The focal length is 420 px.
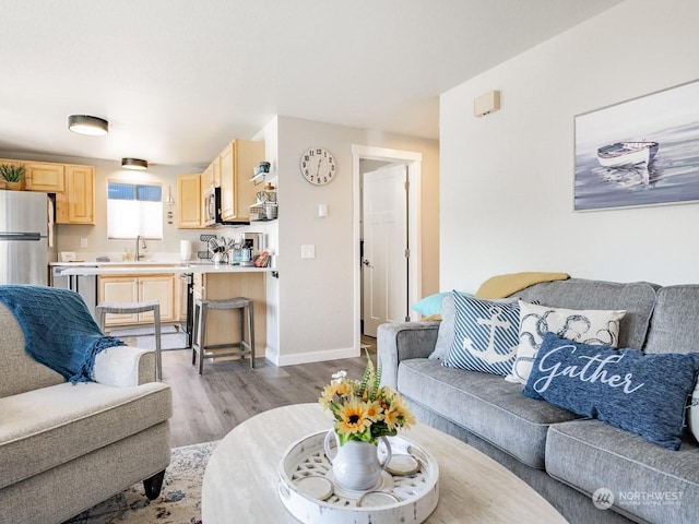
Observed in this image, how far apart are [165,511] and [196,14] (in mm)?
2417

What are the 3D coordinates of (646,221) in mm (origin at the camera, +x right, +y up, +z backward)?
(1475, 204, -2111)

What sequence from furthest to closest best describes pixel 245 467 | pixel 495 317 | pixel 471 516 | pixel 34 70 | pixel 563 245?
1. pixel 34 70
2. pixel 563 245
3. pixel 495 317
4. pixel 245 467
5. pixel 471 516

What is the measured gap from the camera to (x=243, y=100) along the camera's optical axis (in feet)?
11.9

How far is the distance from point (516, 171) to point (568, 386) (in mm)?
1684

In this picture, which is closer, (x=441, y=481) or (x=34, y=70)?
(x=441, y=481)

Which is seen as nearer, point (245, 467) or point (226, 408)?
point (245, 467)

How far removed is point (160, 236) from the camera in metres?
6.71

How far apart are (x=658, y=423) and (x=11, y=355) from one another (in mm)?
2441

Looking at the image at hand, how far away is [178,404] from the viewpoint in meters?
2.95

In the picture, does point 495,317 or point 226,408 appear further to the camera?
point 226,408

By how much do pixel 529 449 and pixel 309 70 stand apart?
8.86 ft

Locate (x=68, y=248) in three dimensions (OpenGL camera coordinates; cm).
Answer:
(-401, 19, -605)

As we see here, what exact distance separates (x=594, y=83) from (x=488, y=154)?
81 centimetres

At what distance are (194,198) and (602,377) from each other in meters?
6.02

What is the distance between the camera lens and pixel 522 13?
231cm

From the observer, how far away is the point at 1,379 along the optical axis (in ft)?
5.76

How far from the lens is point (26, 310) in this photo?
1.93m

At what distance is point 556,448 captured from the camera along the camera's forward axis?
1400 millimetres

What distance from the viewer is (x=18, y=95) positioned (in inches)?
137

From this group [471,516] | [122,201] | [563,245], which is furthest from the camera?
[122,201]

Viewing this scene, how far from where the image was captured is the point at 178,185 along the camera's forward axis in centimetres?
643

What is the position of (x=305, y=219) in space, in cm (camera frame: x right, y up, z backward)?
(-43, 41, -411)
